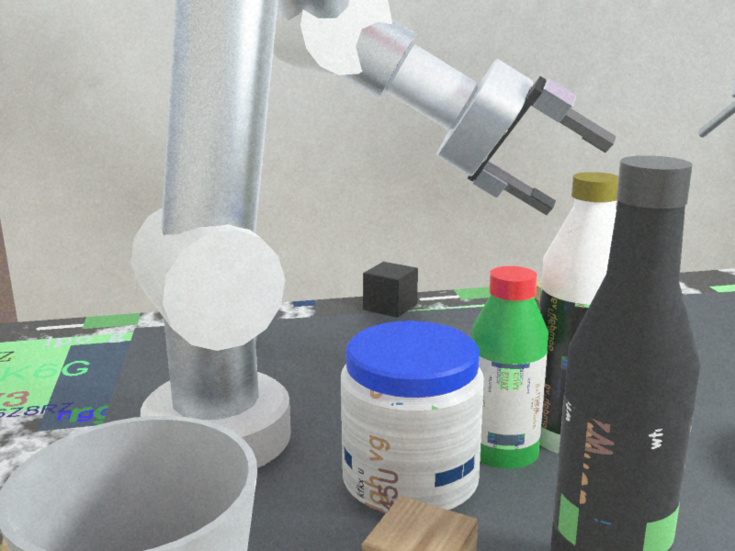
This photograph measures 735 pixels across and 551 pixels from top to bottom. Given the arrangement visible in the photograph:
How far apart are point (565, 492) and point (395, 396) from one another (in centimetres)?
11.0

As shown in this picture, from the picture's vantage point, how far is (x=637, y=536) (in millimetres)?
374

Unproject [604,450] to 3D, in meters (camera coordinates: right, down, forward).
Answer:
(0.110, 0.081, 0.364)

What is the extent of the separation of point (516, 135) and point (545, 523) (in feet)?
2.39

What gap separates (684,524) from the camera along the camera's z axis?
47.1 centimetres

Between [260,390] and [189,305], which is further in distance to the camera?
[260,390]

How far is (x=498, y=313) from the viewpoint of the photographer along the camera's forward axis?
50.2 centimetres

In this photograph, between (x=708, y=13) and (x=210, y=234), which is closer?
(x=210, y=234)

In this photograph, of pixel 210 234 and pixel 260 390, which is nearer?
pixel 210 234

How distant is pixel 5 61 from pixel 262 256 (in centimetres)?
64.3

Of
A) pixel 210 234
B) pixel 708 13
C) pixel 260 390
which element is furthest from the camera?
pixel 708 13

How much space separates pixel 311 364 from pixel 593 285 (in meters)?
0.27

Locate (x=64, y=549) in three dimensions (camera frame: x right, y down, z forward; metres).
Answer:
(-0.113, 0.102, 0.292)

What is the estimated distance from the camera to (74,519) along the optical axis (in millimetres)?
296

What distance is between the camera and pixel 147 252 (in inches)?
19.72

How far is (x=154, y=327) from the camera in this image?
0.76 metres

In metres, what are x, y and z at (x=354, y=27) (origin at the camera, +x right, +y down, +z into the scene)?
(-0.010, -0.192, 0.605)

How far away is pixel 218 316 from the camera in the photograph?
48.5cm

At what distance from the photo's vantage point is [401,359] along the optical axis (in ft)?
1.52

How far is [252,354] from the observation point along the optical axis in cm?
53.0

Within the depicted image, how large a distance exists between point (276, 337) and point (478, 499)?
294mm

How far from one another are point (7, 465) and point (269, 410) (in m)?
0.18

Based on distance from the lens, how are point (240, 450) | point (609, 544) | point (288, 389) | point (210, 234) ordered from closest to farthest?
point (240, 450) < point (609, 544) < point (210, 234) < point (288, 389)
